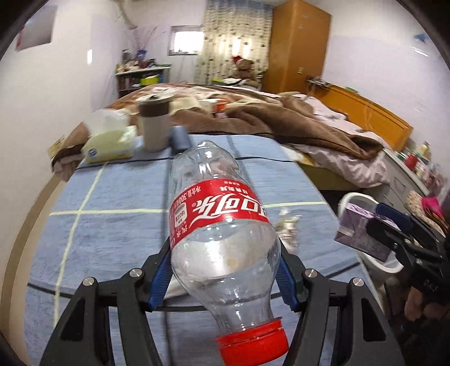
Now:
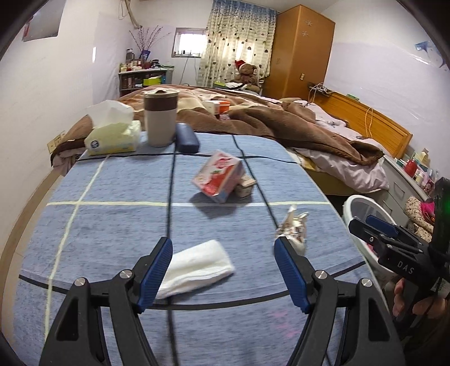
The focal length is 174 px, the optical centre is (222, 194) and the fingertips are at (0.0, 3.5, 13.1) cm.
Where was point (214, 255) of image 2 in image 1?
[208, 259]
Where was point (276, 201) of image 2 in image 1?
[271, 203]
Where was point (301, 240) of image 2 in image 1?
[292, 243]
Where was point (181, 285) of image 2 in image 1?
[175, 288]
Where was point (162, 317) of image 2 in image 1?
[158, 318]
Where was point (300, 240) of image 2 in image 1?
[291, 243]
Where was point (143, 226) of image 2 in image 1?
[140, 233]
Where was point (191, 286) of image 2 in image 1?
[184, 290]
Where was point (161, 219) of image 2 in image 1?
[157, 225]
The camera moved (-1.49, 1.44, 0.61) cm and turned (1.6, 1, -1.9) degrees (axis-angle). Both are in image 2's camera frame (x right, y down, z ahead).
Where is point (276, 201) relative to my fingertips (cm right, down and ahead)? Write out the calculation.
In image 1: (271, 203)
Lens distortion: small
Corrected for the turn = (271, 203) rotated by (-1.6, -1, 1.9) degrees = (267, 209)
Disparity in x = 267 - 276 = -9 px, too small to triangulate
Estimated depth ~ 29.7 cm
Right of the camera ~ 9.6 cm
Down from the camera ~ 1.4 cm
From the fingertips = (right, down, depth) - fingertips = (9.6, 1.4, 29.7) - (0.0, 3.5, 13.1) = (9.6, -2.1, 16.6) cm
If I closed now, would that point be between the fingertips? no
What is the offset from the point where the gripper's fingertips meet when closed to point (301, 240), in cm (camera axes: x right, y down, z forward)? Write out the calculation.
In image 1: (292, 243)
Lens distortion: too large to triangulate
Estimated depth ~ 20.7 cm
Right of the camera ~ 10.4 cm
Down from the camera ~ 6.1 cm
From the fingertips = (right, down, depth) - fingertips = (10.4, 6.1, 20.7) - (0.0, 3.5, 13.1) = (10.4, 2.6, 7.6) cm
If I closed now, would that point be between the fingertips? no
